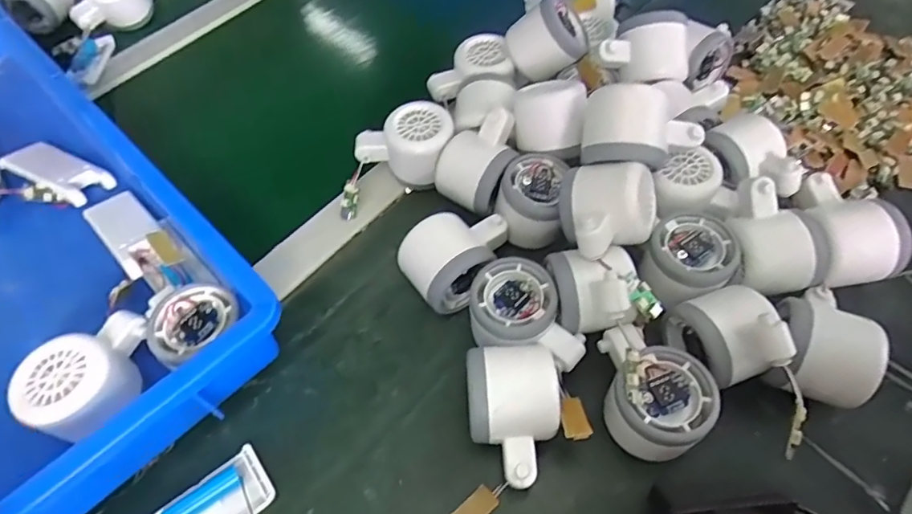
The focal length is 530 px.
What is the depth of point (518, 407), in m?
0.31
